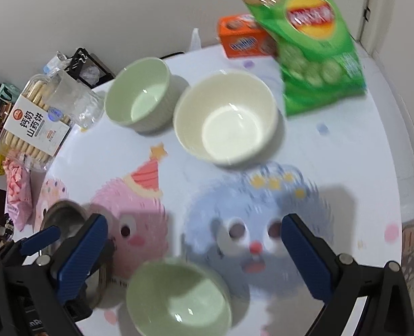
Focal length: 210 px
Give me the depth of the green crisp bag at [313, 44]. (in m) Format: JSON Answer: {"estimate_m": 0.180}
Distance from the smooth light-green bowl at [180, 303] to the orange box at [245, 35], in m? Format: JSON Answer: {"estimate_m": 0.384}
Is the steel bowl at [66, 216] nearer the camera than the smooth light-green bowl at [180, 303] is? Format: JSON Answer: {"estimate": false}
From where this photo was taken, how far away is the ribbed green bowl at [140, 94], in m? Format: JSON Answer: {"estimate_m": 0.335}
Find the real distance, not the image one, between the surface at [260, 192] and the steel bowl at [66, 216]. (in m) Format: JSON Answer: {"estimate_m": 0.310}
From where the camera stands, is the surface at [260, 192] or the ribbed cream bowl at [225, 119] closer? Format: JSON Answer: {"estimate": "surface at [260, 192]"}
